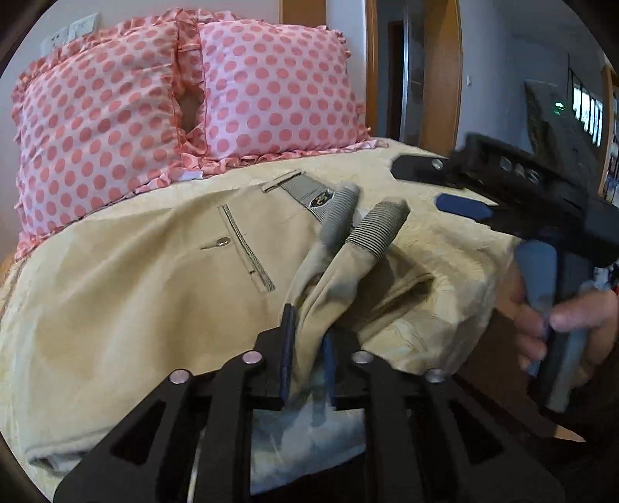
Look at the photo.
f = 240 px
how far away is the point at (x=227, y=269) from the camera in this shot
About 0.160 metres from the camera.
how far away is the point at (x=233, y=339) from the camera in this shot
About 0.121 metres from the camera.
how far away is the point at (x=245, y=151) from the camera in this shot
About 0.439 metres from the camera.
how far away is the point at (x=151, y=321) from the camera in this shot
About 0.116 metres from the camera.
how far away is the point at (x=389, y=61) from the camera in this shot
About 1.778 metres from the camera.
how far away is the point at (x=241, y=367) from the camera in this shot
About 0.070 metres from the camera.
